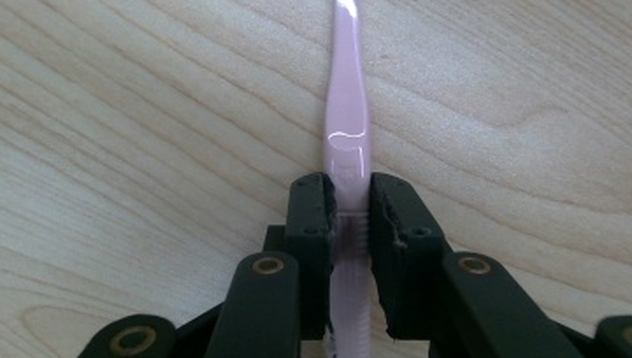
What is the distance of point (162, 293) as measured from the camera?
11.3 centimetres

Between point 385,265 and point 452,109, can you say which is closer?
point 385,265

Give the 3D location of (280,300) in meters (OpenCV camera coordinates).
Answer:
(-0.006, 0.020, 0.061)

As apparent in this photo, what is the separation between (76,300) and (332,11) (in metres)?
0.113

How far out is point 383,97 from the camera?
10.5 cm

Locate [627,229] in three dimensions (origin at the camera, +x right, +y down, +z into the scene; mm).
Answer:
(91, 15, 110)

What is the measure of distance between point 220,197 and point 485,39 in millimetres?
85

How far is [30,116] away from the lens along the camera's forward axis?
0.107 meters

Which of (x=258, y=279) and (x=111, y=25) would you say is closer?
(x=258, y=279)

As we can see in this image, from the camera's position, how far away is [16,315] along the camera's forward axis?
0.115 m

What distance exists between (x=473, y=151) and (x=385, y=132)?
2.6 centimetres

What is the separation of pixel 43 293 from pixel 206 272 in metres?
0.050

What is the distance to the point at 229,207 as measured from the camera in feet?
0.360

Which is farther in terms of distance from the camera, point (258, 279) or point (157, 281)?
point (157, 281)

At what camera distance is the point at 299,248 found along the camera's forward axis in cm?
7.3

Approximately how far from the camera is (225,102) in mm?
106

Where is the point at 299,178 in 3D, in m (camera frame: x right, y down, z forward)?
(-0.005, 0.000, 0.105)

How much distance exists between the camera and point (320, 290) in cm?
7.5

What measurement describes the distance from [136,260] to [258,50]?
7.1 centimetres

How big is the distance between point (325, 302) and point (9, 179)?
0.325 ft

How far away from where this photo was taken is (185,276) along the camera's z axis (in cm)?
11.3
